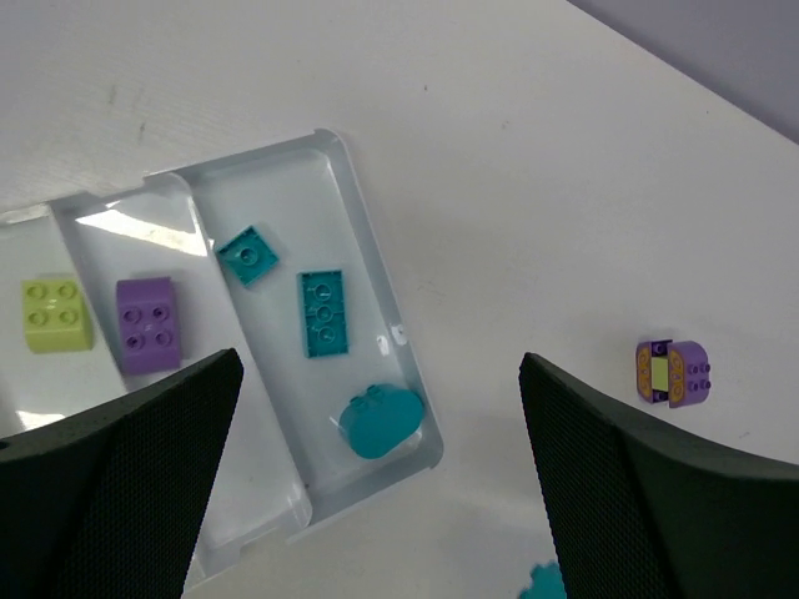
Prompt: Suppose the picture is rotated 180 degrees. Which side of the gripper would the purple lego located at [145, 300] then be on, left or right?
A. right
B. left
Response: A

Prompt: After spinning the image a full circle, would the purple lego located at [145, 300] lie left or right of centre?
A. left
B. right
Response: A

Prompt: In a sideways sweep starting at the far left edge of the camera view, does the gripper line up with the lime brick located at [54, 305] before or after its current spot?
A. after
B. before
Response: B

